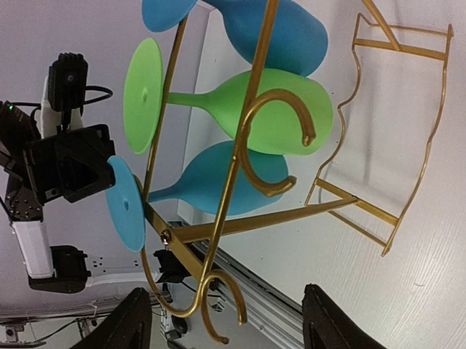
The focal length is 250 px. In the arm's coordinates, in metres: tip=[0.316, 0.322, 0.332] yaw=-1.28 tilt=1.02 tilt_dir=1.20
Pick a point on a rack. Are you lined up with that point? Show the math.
Rack: at (175, 238)
Where the gripper would land if it went straight down: (406, 220)
Error right in the image: about -0.046 m
Error up in the image: about 0.021 m (measured parallel to the ground, though from here the point appears below the landing spot)
Image right, in the arm's axes = (cos(yaw), sin(yaw)) = (cos(-1.28), sin(-1.28)) = (0.287, -0.958)
Image up, in the arm's axes = (-sin(yaw), cos(yaw)) = (0.958, 0.287)
Move = error right * image right + error up * image up = -0.046 * (0.287, -0.958) + 0.021 * (0.958, 0.287) = (0.007, 0.050) m
Target = tip + move = (0.316, 0.322) + (0.007, 0.050) = (0.323, 0.372) m
Length of the move = sqrt(0.007^2 + 0.050^2) = 0.050 m
Lined up (within 0.02 m)? 0.050 >= 0.02, so no
